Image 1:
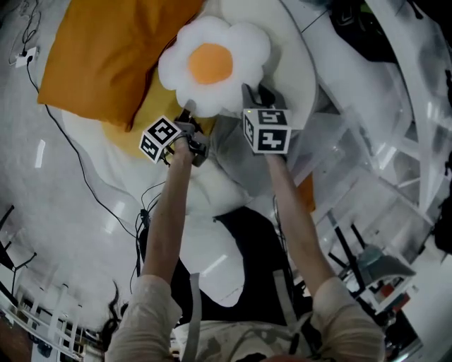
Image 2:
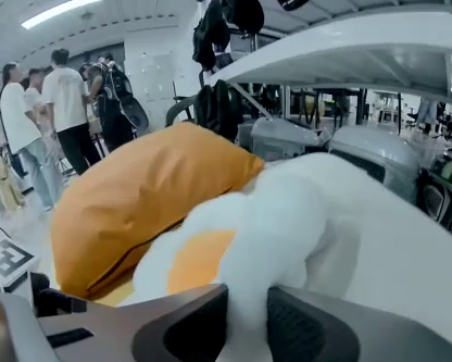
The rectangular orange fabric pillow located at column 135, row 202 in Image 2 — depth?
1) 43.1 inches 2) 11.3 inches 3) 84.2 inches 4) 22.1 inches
2) 11.3 inches
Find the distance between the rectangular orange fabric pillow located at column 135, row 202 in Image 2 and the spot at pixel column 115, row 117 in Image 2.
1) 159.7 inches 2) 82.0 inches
2) 82.0 inches
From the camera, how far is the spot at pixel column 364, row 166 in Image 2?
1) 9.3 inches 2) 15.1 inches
2) 15.1 inches
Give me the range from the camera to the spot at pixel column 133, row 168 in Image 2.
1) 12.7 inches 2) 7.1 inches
1) 12.7 inches
